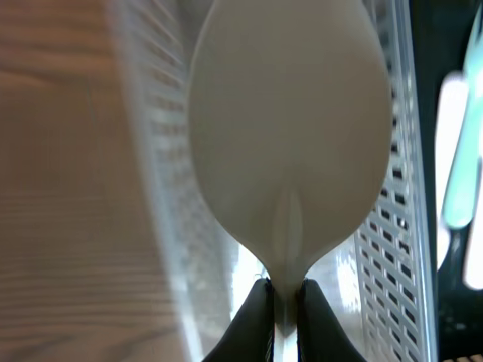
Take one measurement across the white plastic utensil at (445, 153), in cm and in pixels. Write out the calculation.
Real size ≈ 12.1 cm
Edge pixels: (436, 230), (456, 72)
Size in pixels = sqrt((456 - 436)^2 + (230 - 72)^2) = 159 px
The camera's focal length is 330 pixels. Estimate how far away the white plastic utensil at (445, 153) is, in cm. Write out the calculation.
Distance from the camera = focal length * real size / size in pixels = 330 * 12.1 / 159 = 25.1 cm
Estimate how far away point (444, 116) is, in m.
0.244
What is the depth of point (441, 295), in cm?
26.9
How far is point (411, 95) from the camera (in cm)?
16.5
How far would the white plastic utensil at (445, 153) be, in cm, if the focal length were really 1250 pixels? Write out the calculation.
Distance from the camera = focal length * real size / size in pixels = 1250 * 12.1 / 159 = 95.1 cm
